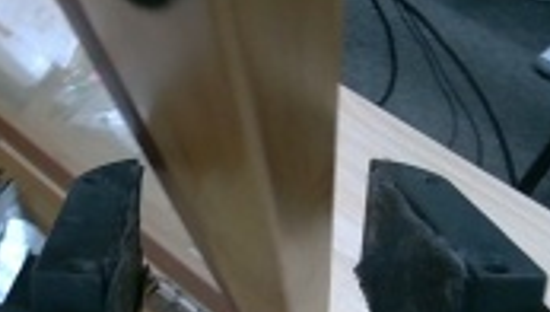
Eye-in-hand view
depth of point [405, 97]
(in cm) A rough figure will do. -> 153
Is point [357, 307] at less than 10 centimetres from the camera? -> no
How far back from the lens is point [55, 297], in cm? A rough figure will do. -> 7
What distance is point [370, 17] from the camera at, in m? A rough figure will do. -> 1.71
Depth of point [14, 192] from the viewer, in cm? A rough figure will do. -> 26
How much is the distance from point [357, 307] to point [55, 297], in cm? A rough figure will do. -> 30
